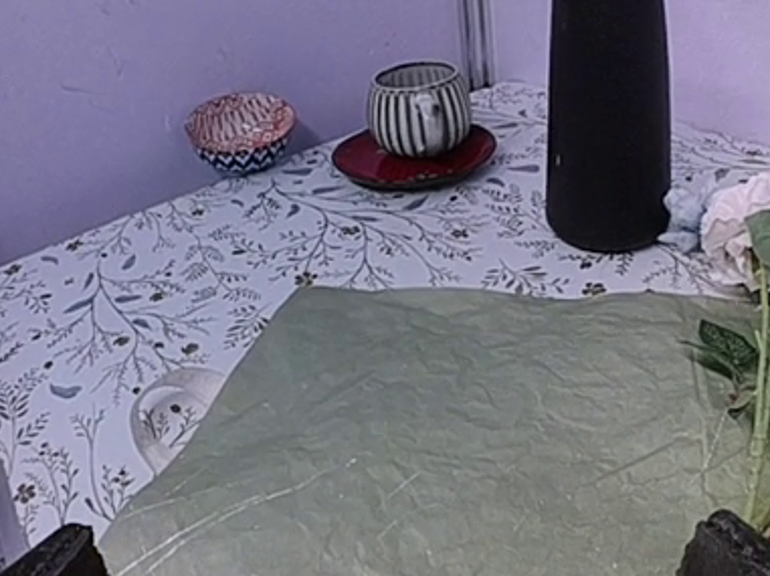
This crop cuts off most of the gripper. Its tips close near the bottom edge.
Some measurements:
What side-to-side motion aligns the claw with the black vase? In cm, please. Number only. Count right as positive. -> 14.7
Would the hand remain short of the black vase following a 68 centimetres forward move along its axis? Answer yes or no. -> no
